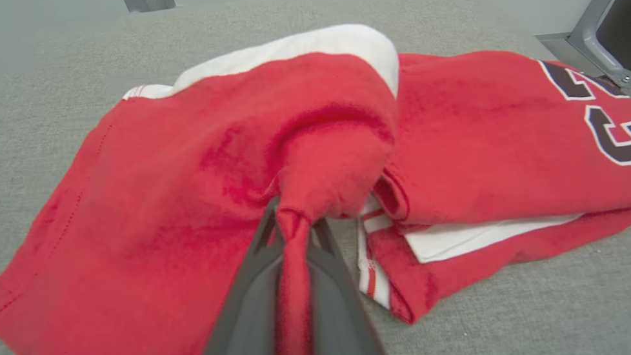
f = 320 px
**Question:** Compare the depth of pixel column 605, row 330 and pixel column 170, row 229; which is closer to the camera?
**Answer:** pixel column 170, row 229

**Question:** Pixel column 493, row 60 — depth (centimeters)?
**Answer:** 22.1

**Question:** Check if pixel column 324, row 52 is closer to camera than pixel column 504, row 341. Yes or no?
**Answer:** Yes.

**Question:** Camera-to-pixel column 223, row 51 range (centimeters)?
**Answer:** 27.2

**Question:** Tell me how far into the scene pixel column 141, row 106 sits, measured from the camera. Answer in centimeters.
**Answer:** 16.4

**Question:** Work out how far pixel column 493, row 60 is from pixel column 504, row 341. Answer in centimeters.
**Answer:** 16.9

